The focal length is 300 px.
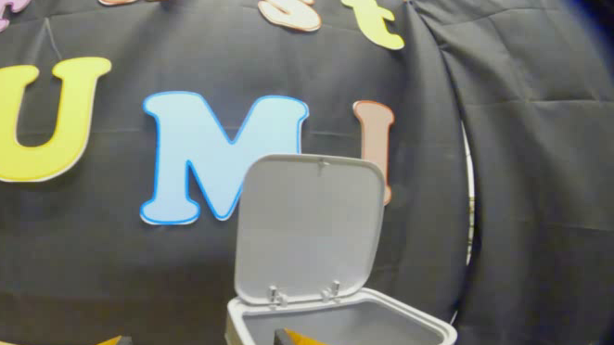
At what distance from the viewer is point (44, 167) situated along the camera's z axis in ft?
1.49

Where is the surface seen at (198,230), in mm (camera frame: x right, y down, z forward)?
(-237, 145, 607)

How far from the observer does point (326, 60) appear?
86.6 centimetres

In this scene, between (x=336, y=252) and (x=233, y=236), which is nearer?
(x=336, y=252)

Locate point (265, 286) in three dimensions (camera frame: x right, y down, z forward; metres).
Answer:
(-0.050, 0.177, 0.382)

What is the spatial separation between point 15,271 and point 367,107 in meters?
1.07

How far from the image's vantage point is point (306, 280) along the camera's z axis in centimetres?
40.7

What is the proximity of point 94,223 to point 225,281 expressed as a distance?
1.116 ft

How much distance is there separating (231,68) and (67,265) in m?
0.69

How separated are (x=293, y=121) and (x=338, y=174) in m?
0.37

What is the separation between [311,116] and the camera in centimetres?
80.8

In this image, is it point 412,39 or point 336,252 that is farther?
point 412,39

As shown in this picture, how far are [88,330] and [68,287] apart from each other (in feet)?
0.45

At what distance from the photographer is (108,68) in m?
0.57

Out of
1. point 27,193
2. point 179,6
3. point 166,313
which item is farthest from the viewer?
point 179,6

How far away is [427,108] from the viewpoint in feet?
3.35

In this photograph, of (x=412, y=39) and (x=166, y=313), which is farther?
(x=412, y=39)

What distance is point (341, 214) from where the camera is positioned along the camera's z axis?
0.43 metres

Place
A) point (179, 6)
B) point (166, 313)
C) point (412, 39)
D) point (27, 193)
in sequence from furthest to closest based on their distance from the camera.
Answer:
point (412, 39)
point (179, 6)
point (166, 313)
point (27, 193)

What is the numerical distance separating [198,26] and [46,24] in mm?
444

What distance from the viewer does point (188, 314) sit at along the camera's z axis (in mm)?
572

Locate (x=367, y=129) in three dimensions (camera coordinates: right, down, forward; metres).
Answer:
(0.188, -0.145, 0.876)

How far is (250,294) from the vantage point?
373 millimetres
